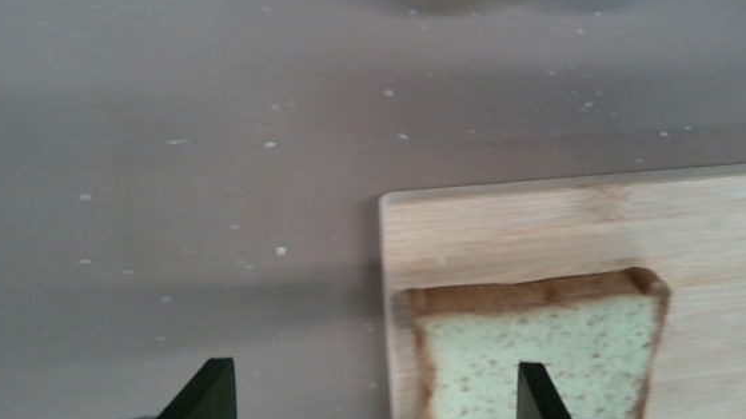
How far above or below the gripper's pointing line is the cutting board at x=745, y=376 in the wrist camera image? Answer in a sentence.
I'd say 51 mm down.
Checking: how far is the cutting board at x=745, y=376 from my camera right now? Tell me briefly.
Roughly 269 mm from the viewpoint.
right shift needed to reach the cutting board at x=745, y=376? (Y/N)
Y.
